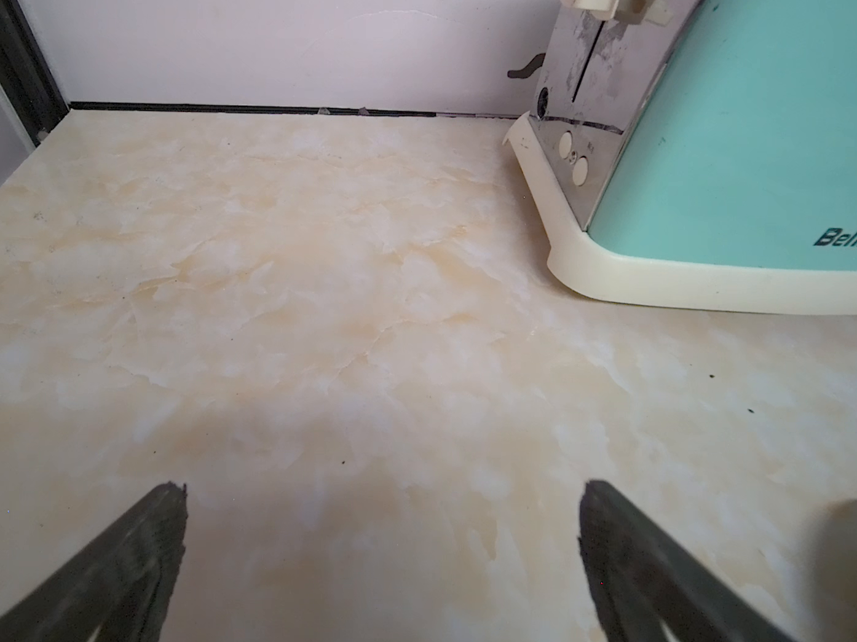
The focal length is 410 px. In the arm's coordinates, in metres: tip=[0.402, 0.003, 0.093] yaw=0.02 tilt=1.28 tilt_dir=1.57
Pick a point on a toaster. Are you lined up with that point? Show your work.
Toaster: at (736, 142)
Where the gripper would land, going straight down: (366, 592)
Offset right in the picture ≈ 0.156 m
Offset up in the picture ≈ 0.133 m
Picture right, in the arm's axes = (cos(yaw), sin(yaw)) = (cos(0.02), sin(0.02)) = (1.000, 0.020)
Picture up, in the arm's axes = (-sin(yaw), cos(yaw)) = (-0.020, 1.000)
Move = offset right * picture right + offset up * picture up = 0.156 * (1.000, 0.020) + 0.133 * (-0.020, 1.000) = (0.153, 0.136) m
New position = tip + move = (0.402, 0.003) + (0.153, 0.136) = (0.555, 0.139) m
Distance to move = sqrt(0.153^2 + 0.136^2) = 0.205 m
Lined up (within 0.02 m)? 0.205 >= 0.02, so no
